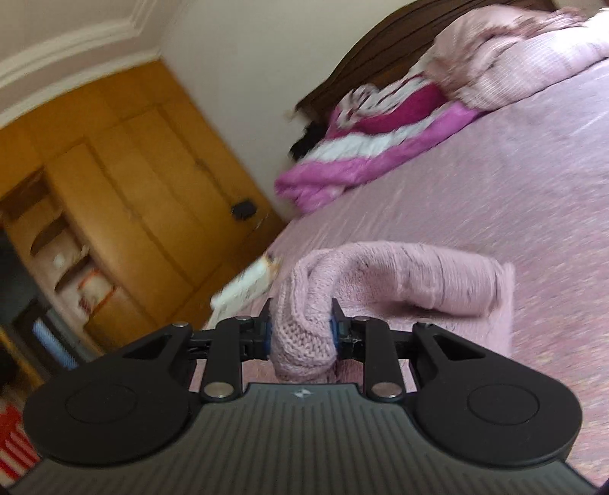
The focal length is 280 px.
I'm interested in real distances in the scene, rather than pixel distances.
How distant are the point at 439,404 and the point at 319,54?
2.198m

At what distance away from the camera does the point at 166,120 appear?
222.6cm

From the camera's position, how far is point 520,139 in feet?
1.597

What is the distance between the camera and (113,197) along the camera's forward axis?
177.5cm

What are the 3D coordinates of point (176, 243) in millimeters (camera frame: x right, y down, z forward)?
(-981, 34, 2054)

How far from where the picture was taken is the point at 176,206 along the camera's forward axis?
83.84 inches

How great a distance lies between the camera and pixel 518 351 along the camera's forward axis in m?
0.180

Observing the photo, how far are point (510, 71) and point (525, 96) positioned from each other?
0.096 meters

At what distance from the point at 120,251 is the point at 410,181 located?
190.8 cm

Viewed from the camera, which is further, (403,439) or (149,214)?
(149,214)

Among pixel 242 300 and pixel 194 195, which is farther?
pixel 194 195

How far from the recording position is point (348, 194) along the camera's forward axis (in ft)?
3.689

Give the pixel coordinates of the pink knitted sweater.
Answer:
[414, 281]

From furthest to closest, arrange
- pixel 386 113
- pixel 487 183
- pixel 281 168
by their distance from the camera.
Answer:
pixel 281 168 → pixel 386 113 → pixel 487 183

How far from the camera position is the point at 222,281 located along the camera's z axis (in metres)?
2.231

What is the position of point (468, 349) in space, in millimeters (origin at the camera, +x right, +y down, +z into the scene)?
(50, 33, 70)

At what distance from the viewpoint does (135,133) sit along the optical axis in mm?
1993

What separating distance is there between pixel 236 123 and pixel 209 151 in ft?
1.168
